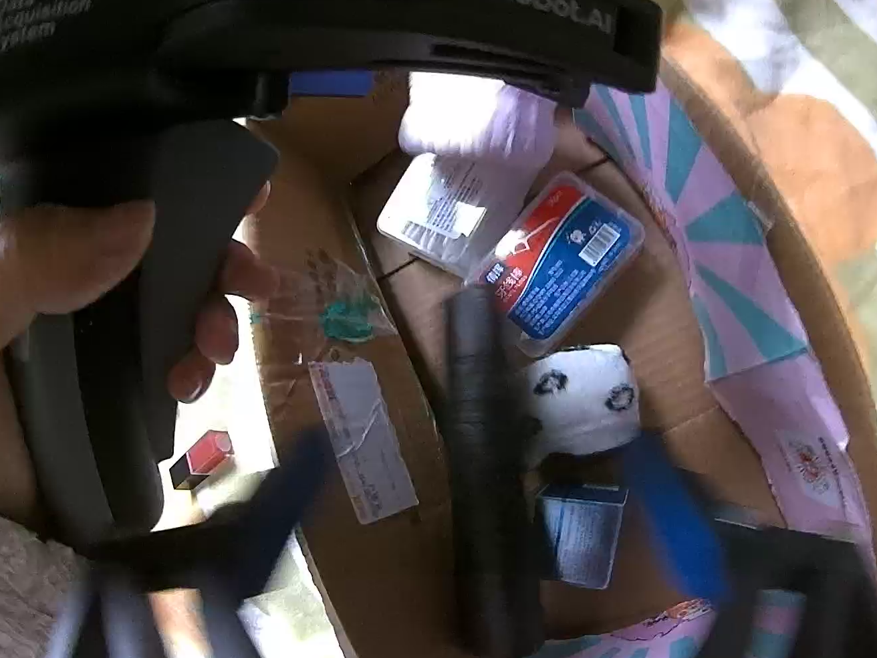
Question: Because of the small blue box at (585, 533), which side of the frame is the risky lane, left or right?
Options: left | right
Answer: right

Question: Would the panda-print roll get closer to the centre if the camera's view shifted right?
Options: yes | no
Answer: yes

